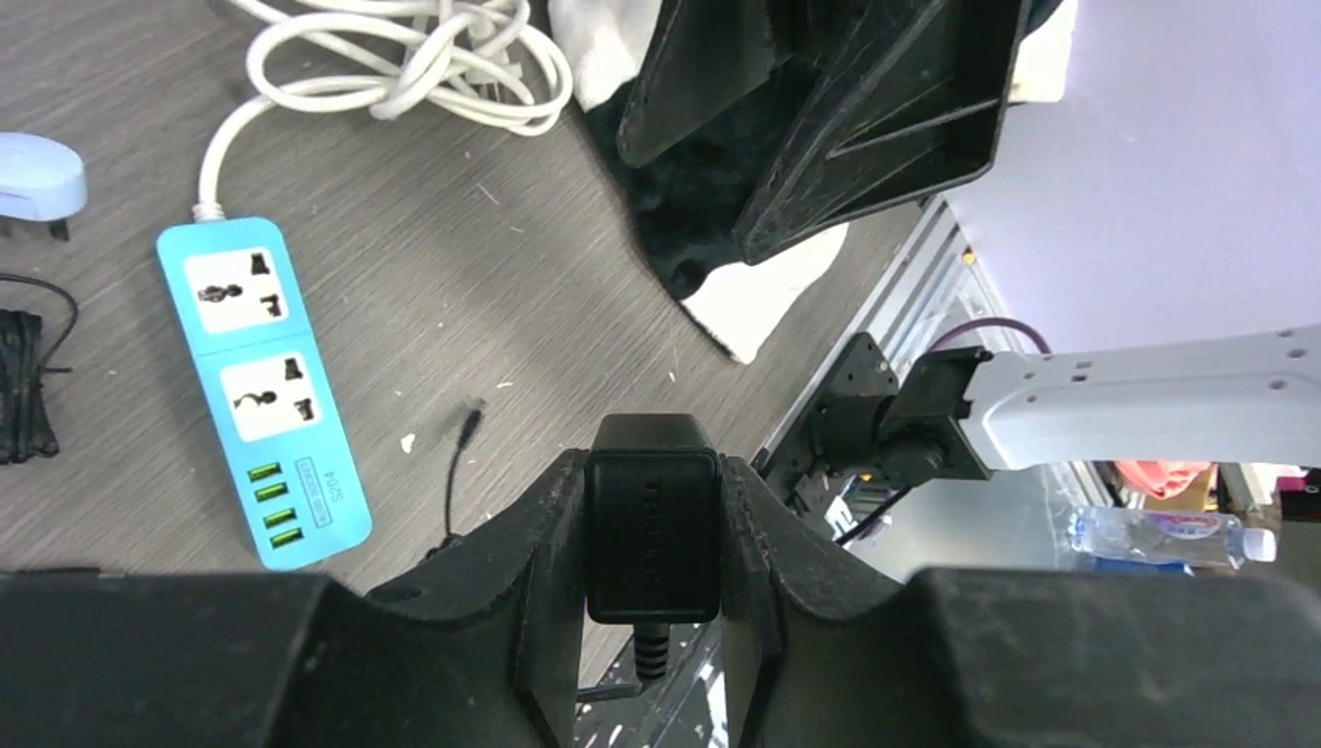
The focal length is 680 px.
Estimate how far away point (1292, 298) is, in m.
0.578
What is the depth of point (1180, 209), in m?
0.580
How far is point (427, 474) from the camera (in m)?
0.370
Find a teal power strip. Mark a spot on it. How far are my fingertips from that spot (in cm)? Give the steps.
Where the fingertips would meet: at (649, 459), depth: about 14.9 cm
Teal power strip: at (226, 265), depth: about 29.3 cm
Forward = object depth - fingertip depth = 29.3 - 14.9 = 14.4 cm
Right of the fingertips: about -18.8 cm
Down from the fingertips: about -6.7 cm
Straight-line distance = sqrt(forward^2 + right^2 + down^2) = sqrt(14.4^2 + (-18.8)^2 + (-6.7)^2) = 24.6 cm
